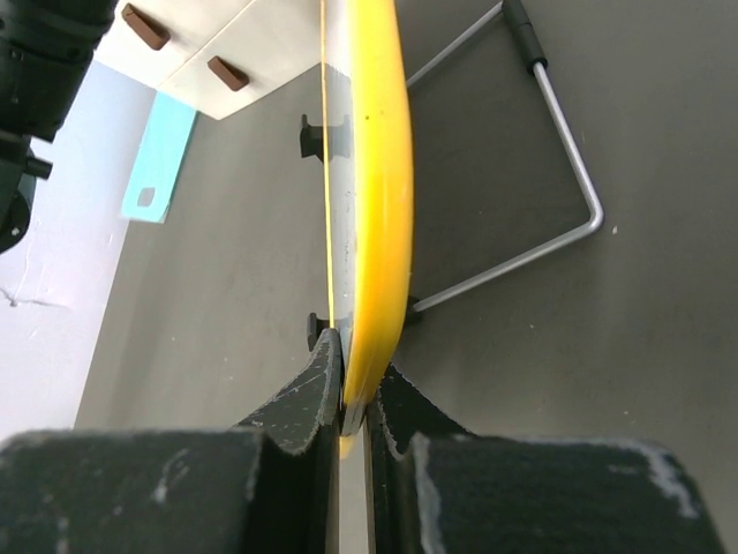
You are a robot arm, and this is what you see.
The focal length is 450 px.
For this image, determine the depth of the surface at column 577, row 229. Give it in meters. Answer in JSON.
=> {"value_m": 0.195}
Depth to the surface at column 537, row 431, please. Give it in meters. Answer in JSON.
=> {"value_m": 0.187}
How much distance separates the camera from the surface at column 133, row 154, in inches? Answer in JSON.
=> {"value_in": 32.3}
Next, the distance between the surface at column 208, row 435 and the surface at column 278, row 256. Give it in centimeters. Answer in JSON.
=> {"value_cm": 33.9}
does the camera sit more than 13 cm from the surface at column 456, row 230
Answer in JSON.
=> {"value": true}
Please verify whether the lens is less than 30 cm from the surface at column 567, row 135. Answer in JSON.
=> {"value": true}
